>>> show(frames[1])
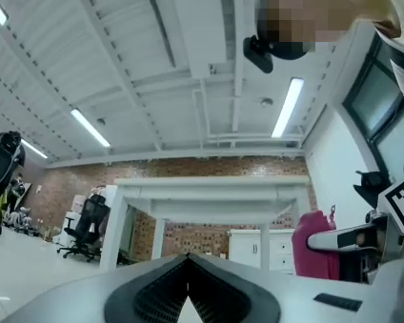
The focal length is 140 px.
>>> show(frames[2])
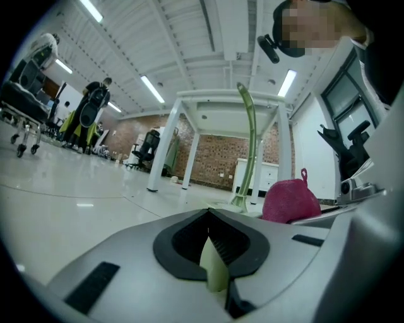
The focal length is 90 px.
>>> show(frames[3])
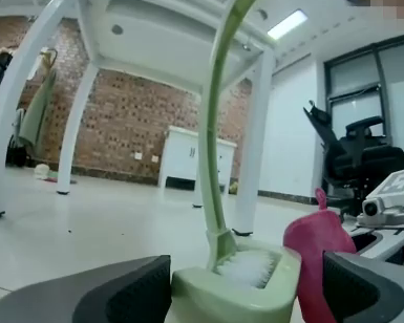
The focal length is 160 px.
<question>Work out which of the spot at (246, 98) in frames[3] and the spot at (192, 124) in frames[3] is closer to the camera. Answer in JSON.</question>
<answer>{"answer": "spot at (192, 124) in frames[3]"}</answer>
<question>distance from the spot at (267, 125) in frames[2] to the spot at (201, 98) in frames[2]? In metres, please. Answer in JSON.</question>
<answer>{"answer_m": 0.59}</answer>
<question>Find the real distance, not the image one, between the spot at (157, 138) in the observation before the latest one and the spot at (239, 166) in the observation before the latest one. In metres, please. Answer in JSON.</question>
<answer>{"answer_m": 2.23}</answer>
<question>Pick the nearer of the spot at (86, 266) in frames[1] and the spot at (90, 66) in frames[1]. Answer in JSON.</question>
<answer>{"answer": "spot at (86, 266) in frames[1]"}</answer>
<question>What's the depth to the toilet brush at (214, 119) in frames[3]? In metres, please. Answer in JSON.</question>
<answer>{"answer_m": 0.14}</answer>
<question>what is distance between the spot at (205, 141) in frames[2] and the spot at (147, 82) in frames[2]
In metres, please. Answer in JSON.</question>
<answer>{"answer_m": 2.56}</answer>
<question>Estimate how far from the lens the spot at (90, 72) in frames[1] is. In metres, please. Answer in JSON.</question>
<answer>{"answer_m": 1.94}</answer>
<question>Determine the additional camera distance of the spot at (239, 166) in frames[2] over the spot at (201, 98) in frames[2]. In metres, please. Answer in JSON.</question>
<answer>{"answer_m": 1.49}</answer>
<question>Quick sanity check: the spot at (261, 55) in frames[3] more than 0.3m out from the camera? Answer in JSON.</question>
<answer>{"answer": true}</answer>
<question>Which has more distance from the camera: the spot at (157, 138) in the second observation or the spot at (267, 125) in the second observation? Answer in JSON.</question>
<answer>{"answer": "spot at (157, 138) in the second observation"}</answer>
